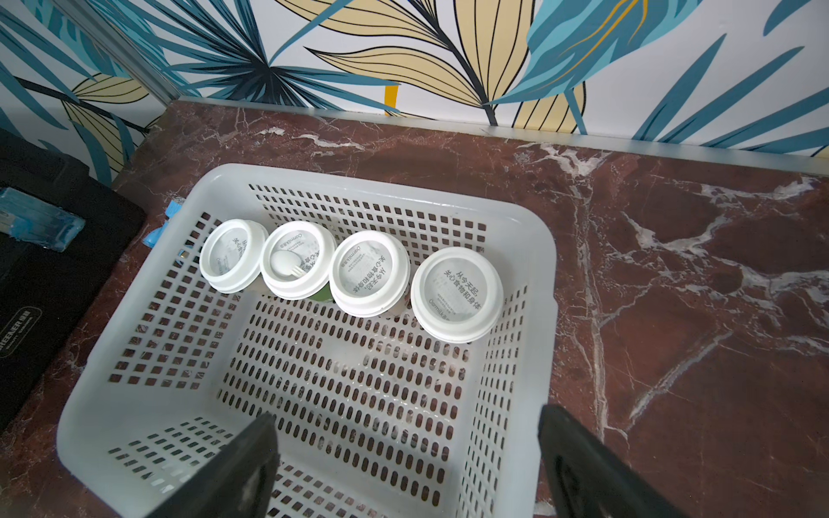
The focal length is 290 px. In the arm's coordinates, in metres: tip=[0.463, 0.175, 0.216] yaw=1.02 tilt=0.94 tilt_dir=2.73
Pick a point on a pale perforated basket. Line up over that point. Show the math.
Pale perforated basket: pixel (538, 234)
Going straight down, the gripper lands at: (450, 414)
Error right in the image ≈ 0.075 m
Error up in the image ≈ 0.107 m
Image right, in the arm's axes = (cos(yaw), sin(yaw)) = (cos(1.02), sin(1.02)) = (0.523, 0.852)
Image up, in the arm's axes = (-sin(yaw), cos(yaw)) = (-0.852, 0.523)
Move = error right × image right + error up × image up = 0.075 × (0.523, 0.852) + 0.107 × (-0.852, 0.523) = (-0.052, 0.120) m
Target = tip + move = (0.463, 0.175) + (-0.052, 0.120) = (0.411, 0.295) m
Length of the move = √((-0.052)² + 0.120²) = 0.131 m
Lined up to begin with (within 0.02 m)? 0.131 ≥ 0.02, so no
